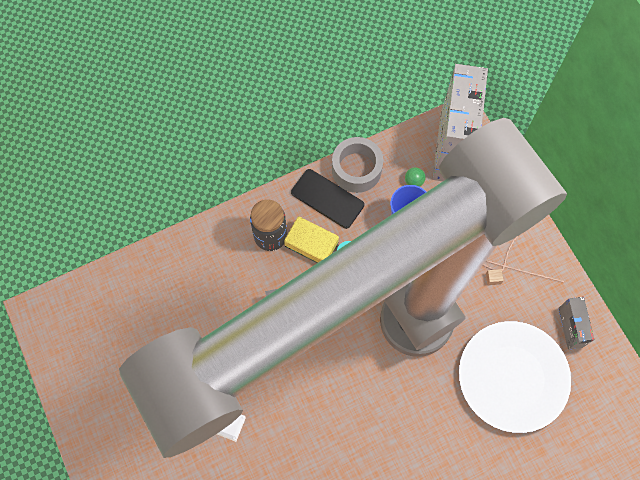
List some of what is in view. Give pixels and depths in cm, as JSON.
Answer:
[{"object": "box", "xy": [460, 110], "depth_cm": 154.4}, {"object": "jar", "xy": [268, 225], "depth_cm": 155.1}]

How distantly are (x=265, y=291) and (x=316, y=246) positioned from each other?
5.43 inches

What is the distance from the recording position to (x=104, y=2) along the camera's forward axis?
269.5cm

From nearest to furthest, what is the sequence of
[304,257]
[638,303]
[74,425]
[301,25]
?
[74,425], [304,257], [638,303], [301,25]

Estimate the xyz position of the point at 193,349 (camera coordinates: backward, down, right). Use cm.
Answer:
(-99.3, 13.3, -15.4)

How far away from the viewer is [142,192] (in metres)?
2.467

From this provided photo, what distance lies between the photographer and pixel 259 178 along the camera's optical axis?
2.483 metres

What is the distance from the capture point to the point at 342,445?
153.4 centimetres

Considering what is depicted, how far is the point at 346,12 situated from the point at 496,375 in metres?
1.522

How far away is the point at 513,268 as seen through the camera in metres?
1.648

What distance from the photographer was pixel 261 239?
1599 millimetres

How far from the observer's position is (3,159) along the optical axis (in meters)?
2.503

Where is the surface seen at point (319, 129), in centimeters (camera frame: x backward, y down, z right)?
(-253.9, -34.4, -0.2)

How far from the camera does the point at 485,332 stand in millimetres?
1586

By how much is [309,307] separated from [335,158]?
748 mm

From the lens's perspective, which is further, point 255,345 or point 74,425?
point 74,425

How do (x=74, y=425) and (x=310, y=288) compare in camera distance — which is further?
(x=74, y=425)

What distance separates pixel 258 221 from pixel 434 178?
0.400 metres
